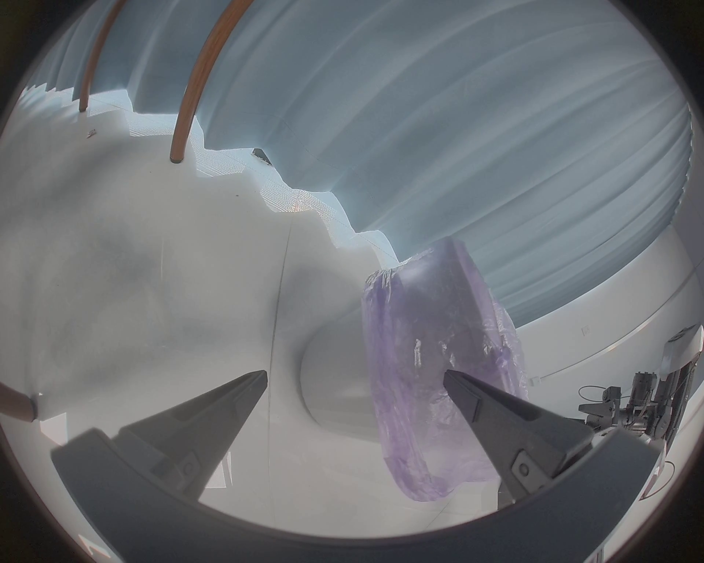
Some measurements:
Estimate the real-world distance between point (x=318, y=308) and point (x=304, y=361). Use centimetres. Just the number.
10.1
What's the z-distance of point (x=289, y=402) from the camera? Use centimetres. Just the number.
23.2
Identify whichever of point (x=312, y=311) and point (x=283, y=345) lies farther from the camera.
point (x=312, y=311)
